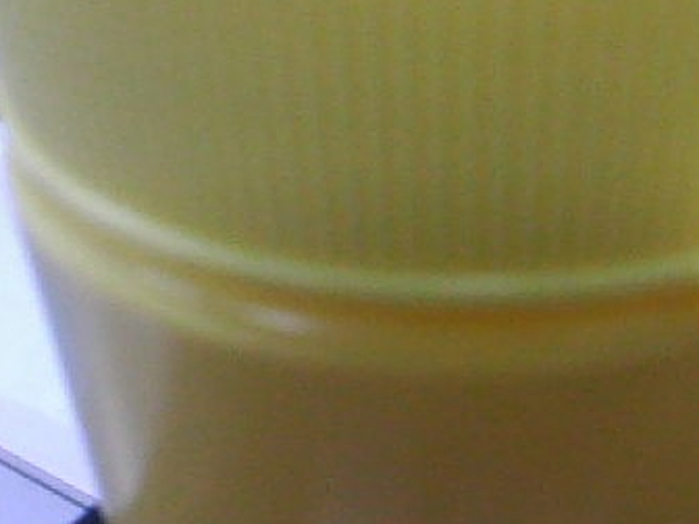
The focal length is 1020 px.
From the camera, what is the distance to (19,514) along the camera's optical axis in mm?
286

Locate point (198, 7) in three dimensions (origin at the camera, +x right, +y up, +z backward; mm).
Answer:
(-7, 12, -48)

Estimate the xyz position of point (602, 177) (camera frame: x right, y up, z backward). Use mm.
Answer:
(12, 4, -47)

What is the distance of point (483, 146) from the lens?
0.045 meters

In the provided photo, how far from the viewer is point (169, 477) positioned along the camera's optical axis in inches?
2.18

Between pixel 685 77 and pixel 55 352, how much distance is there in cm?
36.3

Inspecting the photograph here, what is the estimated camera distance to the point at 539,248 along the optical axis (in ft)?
0.150

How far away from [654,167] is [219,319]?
0.88 inches

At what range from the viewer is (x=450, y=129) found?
0.044m

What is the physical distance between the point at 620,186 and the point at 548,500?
15mm

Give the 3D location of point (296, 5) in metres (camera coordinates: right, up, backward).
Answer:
(-0.002, 0.011, -0.046)

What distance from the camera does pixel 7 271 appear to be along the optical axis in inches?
16.57

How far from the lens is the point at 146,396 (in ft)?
0.171

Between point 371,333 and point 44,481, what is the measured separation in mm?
273

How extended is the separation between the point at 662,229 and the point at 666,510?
0.014m

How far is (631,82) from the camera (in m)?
0.048

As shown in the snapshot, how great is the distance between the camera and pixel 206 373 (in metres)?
0.048
